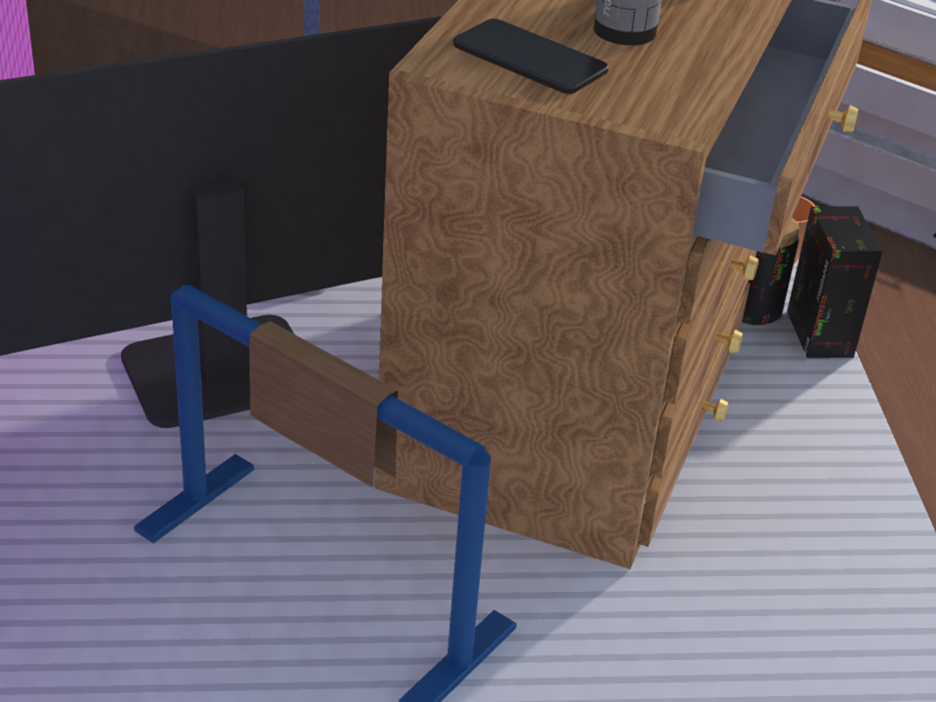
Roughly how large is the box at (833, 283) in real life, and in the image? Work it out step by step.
Actual span: about 20.1 cm
Edge pixels: (817, 357), (851, 207)
Span in the image = sqrt((851 - 817)^2 + (357 - 207)^2) = 154 px
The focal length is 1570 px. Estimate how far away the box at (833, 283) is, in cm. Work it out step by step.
Distance from the camera = focal length * actual span / span in the image = 1570 * 20.1 / 154 = 204.9 cm
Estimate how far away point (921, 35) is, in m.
3.478
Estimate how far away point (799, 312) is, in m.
2.104
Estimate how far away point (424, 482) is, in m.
1.789
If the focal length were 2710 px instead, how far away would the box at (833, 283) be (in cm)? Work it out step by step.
Distance from the camera = focal length * actual span / span in the image = 2710 * 20.1 / 154 = 353.7 cm
